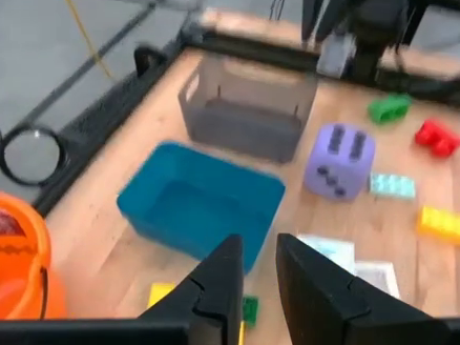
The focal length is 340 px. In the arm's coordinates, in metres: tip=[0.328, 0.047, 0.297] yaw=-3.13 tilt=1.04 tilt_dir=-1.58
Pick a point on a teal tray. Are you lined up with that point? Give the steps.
Teal tray: pixel (196, 207)
Going straight down, the gripper lands: below the picture
Error right in the picture ≈ -0.042 m
Error up in the picture ≈ 0.228 m
Picture right, in the arm's axes = (cos(yaw), sin(yaw)) = (cos(-3.13), sin(-3.13)) = (-1.000, -0.012)
Picture up, in the arm's axes = (-sin(yaw), cos(yaw)) = (0.012, -1.000)
Move = error right × picture right + error up × picture up = -0.042 × (-1.000, -0.012) + 0.228 × (0.012, -1.000) = (0.045, -0.227) m
Target = tip + move = (0.328, 0.047) + (0.045, -0.227) = (0.373, -0.180) m
Distance to move = √(0.045² + (-0.227)²) = 0.231 m
Lined up (within 0.02 m)? 0.231 ≥ 0.02, so no
